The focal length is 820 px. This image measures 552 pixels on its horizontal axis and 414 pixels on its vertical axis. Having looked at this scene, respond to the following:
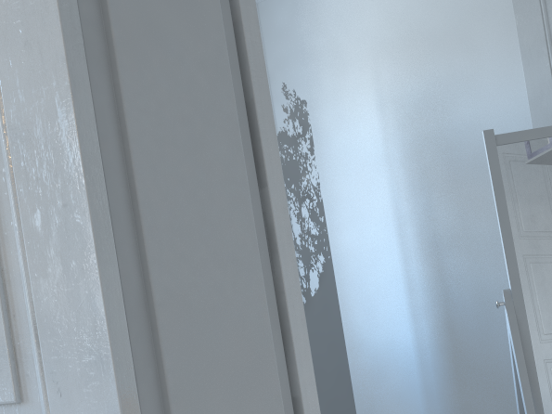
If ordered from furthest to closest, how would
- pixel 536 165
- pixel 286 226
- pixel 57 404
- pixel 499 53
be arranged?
pixel 499 53 → pixel 536 165 → pixel 286 226 → pixel 57 404

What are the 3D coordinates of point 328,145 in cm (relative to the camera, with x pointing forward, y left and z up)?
(470, -30, 35)

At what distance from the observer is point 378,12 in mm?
4446

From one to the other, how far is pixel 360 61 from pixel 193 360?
3.62 metres

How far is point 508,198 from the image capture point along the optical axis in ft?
9.82

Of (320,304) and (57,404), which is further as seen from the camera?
(320,304)

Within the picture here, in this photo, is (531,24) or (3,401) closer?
(3,401)

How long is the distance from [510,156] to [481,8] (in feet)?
4.26

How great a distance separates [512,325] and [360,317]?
1.74 meters

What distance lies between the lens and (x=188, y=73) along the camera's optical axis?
3.93 ft

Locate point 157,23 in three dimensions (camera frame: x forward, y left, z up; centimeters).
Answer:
(117, 16, 25)

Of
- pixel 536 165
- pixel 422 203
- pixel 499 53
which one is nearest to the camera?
pixel 536 165

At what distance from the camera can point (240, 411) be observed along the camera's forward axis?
115 centimetres

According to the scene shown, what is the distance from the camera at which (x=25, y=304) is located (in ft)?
3.61

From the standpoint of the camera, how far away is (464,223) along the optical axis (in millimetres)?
4132

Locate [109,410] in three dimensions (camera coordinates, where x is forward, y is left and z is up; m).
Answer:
(1.01, 0.20, -0.25)

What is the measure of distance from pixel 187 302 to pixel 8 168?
288 mm

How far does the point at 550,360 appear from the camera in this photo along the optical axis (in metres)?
2.87

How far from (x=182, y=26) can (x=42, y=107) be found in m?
0.25

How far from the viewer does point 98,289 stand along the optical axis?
1020mm

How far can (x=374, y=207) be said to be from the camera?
4499 millimetres

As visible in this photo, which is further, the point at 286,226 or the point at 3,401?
the point at 286,226

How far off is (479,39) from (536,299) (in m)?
1.63
